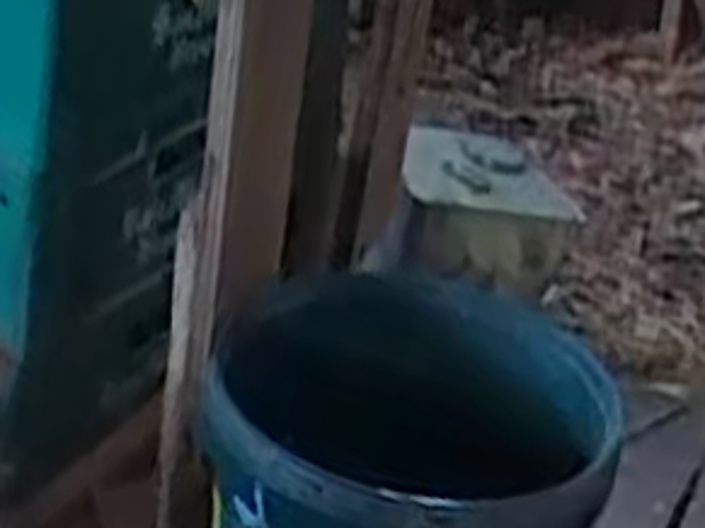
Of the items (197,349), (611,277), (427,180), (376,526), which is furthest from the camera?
(611,277)

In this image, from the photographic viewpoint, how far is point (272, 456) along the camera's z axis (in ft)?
3.429

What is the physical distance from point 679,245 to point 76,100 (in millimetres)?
1325

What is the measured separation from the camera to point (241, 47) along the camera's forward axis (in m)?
1.087

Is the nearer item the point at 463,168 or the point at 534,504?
the point at 534,504

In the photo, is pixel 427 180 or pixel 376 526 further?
pixel 427 180

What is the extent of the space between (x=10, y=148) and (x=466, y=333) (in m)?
0.400

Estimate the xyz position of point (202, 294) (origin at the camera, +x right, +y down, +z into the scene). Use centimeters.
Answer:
(-11.6, 2.3, 114.0)

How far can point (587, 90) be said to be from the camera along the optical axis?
2.828 m

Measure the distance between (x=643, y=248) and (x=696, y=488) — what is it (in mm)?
733

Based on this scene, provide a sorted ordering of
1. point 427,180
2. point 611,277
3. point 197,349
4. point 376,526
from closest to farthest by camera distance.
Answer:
point 376,526 < point 197,349 < point 427,180 < point 611,277

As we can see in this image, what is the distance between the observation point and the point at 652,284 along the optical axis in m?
2.234

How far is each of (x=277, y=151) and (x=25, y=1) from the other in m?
0.258

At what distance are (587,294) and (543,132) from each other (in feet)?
1.989

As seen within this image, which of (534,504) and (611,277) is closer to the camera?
(534,504)

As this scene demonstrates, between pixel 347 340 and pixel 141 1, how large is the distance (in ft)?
1.039

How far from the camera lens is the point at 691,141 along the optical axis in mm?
2635

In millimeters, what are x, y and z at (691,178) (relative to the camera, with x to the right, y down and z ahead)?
(540, -139, 2511)

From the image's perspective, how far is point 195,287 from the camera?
3.730 feet

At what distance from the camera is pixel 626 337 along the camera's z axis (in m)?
2.050

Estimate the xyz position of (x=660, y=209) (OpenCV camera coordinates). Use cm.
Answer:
(47.6, -8.5, 243.0)

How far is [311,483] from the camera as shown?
1037 mm

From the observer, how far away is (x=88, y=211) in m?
1.292
